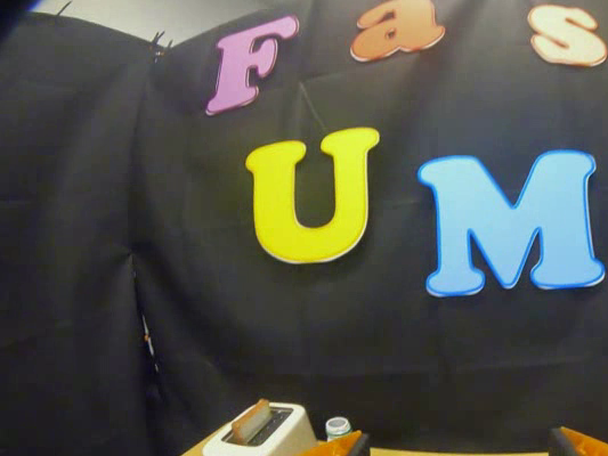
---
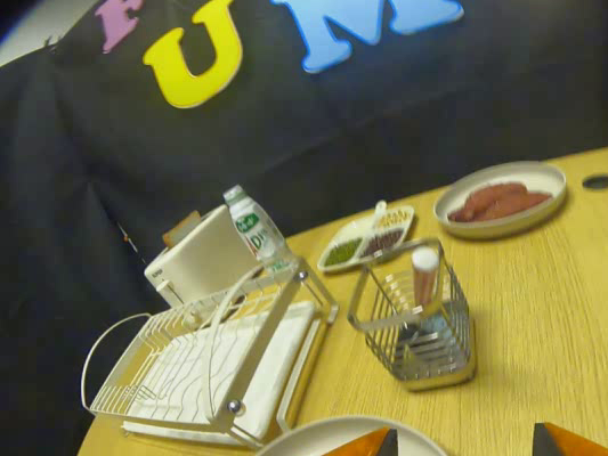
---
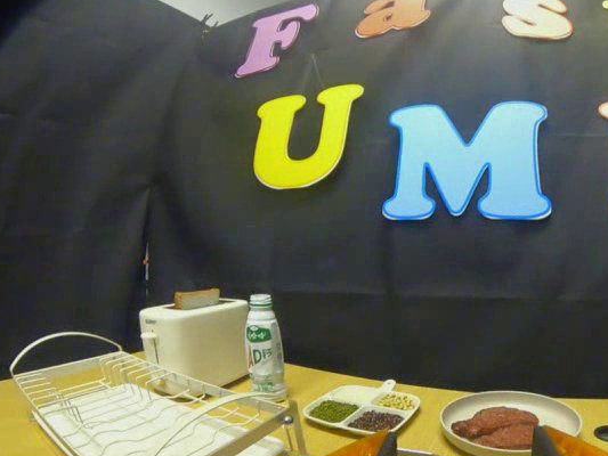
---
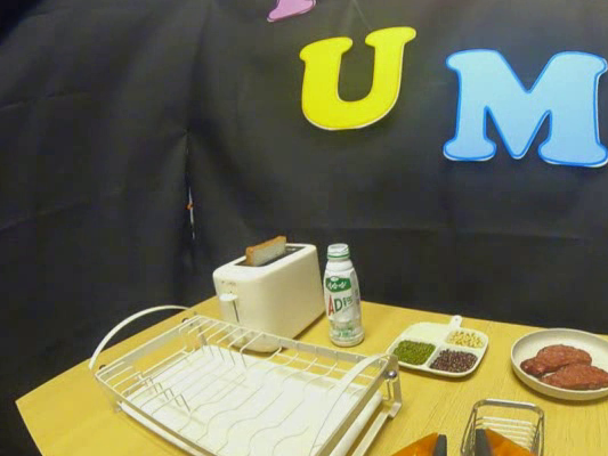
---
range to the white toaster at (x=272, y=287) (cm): 58.5
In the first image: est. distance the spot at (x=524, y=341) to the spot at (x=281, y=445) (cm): 44.7
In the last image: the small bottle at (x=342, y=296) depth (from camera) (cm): 57.3
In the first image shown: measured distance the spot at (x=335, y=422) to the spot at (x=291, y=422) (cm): 9.5
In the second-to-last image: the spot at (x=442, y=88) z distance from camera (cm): 69.1
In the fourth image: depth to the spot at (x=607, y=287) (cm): 51.3
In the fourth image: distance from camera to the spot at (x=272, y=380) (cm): 49.5
